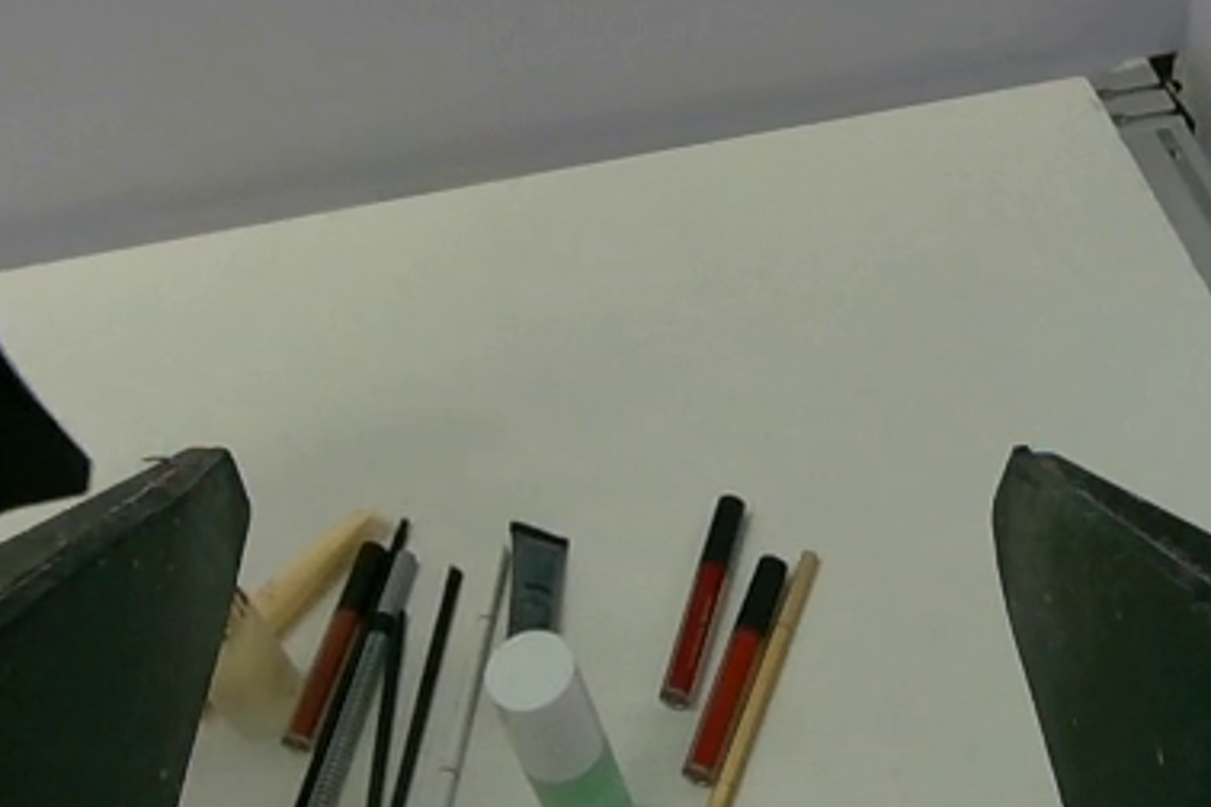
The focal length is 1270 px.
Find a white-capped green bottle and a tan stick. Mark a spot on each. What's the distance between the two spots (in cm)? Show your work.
White-capped green bottle: pixel (539, 696), depth ≈ 39.3 cm
Tan stick: pixel (725, 792), depth ≈ 47.3 cm
Difference across the image ≈ 9.0 cm
Depth difference = 47.3 - 39.3 = 8.0 cm
Distance = √(difference across the image² + depth difference²) = √(9.0² + 8.0²) = 12.0 cm
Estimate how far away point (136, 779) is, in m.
0.12
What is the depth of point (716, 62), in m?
0.80
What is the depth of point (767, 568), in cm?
54.2
